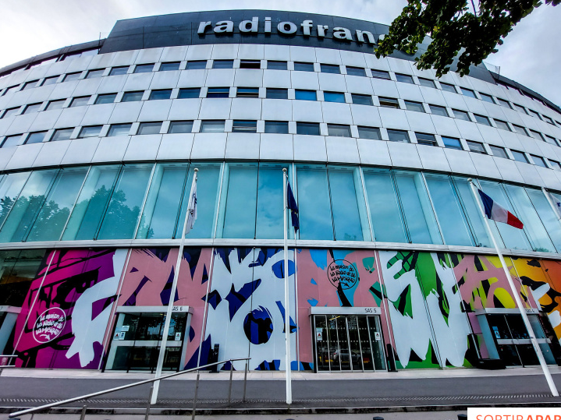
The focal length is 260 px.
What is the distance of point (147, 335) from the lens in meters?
12.5

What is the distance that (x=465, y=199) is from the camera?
18.0 metres

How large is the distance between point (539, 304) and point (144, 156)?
86.9 ft

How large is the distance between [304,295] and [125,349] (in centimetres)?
916

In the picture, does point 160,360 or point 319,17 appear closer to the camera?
point 160,360

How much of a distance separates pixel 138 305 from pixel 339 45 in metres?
26.9

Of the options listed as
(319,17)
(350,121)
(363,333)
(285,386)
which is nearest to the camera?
(285,386)

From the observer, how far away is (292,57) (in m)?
23.2

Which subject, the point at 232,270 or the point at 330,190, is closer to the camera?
the point at 232,270

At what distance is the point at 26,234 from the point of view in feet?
51.6

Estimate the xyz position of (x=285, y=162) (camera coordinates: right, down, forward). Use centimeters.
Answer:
(37, -318, 1761)

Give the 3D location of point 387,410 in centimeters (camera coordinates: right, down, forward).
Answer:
(252, 473, 597)

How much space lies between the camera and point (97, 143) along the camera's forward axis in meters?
18.4

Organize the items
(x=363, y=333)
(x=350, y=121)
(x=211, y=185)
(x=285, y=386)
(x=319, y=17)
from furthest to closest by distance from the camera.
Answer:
1. (x=319, y=17)
2. (x=350, y=121)
3. (x=211, y=185)
4. (x=363, y=333)
5. (x=285, y=386)

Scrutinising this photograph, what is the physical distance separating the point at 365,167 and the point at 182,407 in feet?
54.3

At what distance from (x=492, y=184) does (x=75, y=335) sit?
91.6ft

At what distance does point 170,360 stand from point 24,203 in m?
14.6

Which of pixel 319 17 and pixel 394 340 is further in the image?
pixel 319 17

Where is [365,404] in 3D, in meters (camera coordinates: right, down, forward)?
(2.12, 4.88, 6.33)

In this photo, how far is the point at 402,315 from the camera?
13593mm

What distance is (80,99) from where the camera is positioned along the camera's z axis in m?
21.7

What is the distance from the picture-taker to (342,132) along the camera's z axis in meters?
19.4

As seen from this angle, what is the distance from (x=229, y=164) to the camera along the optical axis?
688 inches
